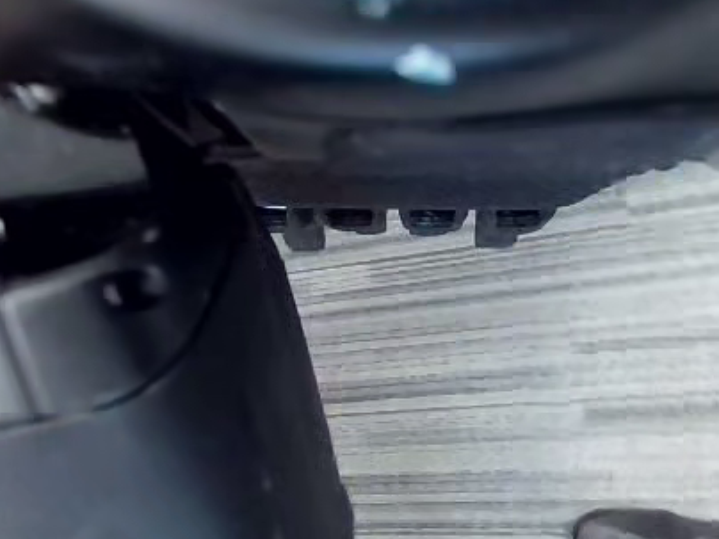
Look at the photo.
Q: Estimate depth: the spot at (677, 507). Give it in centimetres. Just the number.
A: 49.9
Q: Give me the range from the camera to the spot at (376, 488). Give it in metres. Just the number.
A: 0.589
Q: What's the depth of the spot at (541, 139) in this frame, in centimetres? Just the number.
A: 6.7
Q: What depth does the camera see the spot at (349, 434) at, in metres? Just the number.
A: 0.603
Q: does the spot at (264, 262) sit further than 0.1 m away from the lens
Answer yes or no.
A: No.
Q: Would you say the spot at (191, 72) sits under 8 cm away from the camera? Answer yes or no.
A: Yes.
